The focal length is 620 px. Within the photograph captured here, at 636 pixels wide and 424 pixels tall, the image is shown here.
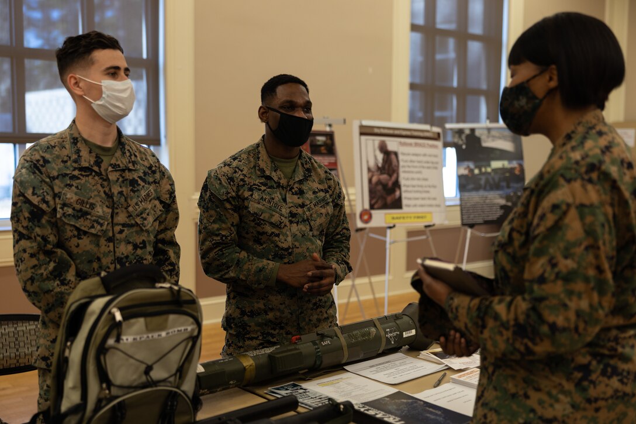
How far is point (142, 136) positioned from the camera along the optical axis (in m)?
4.66

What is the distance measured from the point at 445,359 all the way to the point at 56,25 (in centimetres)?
360

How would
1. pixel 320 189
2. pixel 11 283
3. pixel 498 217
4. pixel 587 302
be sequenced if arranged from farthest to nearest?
pixel 498 217
pixel 11 283
pixel 320 189
pixel 587 302

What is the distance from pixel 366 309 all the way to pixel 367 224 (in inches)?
53.5

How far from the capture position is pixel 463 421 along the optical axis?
4.64 feet

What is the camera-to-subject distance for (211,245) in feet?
6.70

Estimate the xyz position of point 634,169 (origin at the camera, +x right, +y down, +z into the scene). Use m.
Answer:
(0.52, -0.07, 1.03)

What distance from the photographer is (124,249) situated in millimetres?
1769

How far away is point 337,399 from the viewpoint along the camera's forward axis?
152cm

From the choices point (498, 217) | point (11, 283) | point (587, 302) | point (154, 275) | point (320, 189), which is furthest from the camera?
point (498, 217)

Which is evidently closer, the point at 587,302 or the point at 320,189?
the point at 587,302

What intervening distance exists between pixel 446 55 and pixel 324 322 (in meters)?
5.03

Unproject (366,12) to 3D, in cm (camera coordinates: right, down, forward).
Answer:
(45, -184, 573)

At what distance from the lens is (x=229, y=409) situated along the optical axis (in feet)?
4.83

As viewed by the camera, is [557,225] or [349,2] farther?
[349,2]

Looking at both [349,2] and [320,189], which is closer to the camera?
[320,189]

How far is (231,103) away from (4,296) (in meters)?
2.17

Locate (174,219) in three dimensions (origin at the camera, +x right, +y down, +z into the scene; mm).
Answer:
(-448, 22, 1938)

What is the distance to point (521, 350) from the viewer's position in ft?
3.23

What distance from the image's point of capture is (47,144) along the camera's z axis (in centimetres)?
170

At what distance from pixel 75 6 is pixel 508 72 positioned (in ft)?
15.3

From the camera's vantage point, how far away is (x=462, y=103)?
6742 millimetres

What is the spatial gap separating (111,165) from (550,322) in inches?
50.8
